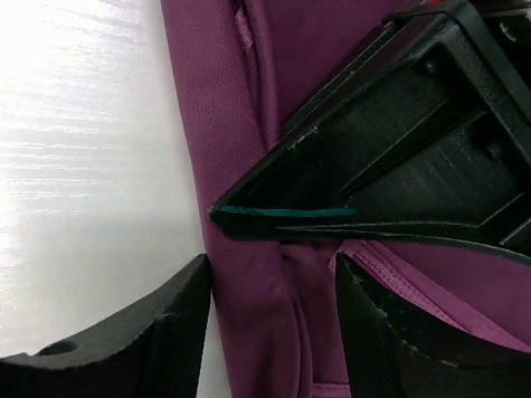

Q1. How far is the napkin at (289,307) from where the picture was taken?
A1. 0.155 meters

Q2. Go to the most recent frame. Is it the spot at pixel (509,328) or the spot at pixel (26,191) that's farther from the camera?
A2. the spot at pixel (509,328)

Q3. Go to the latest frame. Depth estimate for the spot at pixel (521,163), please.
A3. 0.107 meters

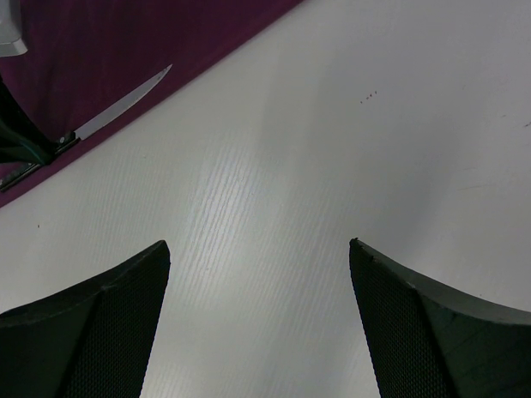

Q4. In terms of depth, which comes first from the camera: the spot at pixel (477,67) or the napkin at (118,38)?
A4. the spot at pixel (477,67)

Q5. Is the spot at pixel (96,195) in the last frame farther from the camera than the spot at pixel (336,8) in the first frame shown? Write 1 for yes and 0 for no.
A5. 1

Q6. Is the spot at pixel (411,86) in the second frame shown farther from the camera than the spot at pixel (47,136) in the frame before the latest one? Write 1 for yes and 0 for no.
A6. 1

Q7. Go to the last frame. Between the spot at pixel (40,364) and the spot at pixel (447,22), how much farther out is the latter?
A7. 0.171 meters

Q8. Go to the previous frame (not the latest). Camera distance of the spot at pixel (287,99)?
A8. 0.154 meters

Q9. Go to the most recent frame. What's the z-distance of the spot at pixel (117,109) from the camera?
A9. 0.312 meters

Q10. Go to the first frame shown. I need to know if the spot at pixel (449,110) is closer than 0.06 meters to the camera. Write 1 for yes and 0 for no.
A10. 0

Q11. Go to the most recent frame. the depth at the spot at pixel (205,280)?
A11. 0.293 meters

